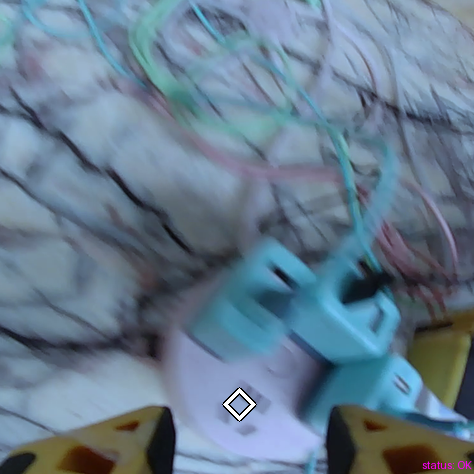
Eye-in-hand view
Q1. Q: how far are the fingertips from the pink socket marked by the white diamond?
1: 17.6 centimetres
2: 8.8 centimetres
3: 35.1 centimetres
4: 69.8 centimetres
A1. 2

